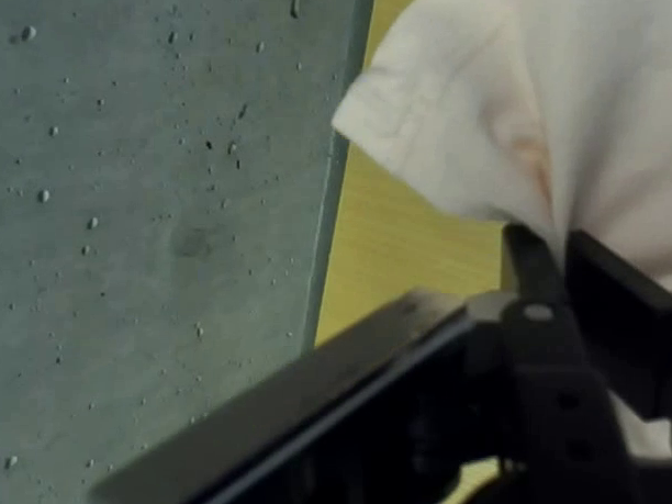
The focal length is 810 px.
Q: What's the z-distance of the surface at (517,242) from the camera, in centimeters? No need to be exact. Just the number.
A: 16
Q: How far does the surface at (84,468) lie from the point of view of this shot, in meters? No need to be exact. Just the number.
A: 0.32
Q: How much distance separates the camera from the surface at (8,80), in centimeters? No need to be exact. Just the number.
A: 23
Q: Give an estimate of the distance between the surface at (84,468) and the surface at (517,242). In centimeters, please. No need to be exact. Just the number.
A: 22
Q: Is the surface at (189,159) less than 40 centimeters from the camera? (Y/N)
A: Y
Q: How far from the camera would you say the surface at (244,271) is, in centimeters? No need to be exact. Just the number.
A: 37
